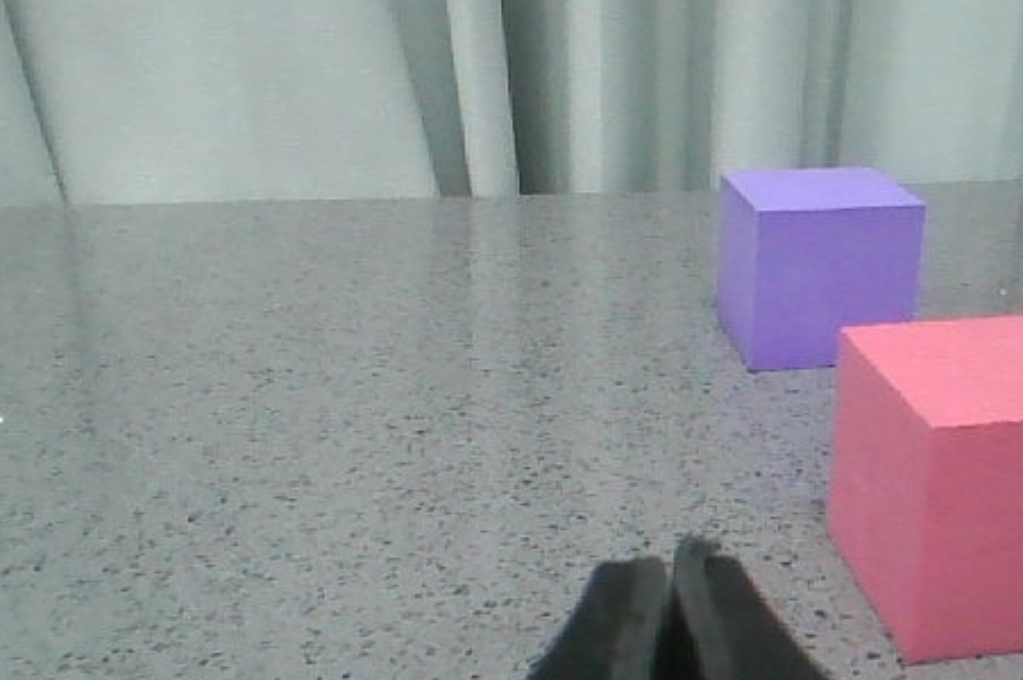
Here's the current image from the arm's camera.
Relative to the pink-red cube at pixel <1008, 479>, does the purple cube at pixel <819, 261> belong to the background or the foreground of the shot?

the background

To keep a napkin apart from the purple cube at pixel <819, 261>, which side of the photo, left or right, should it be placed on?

left

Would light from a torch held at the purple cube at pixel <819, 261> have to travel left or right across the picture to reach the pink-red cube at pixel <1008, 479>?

right

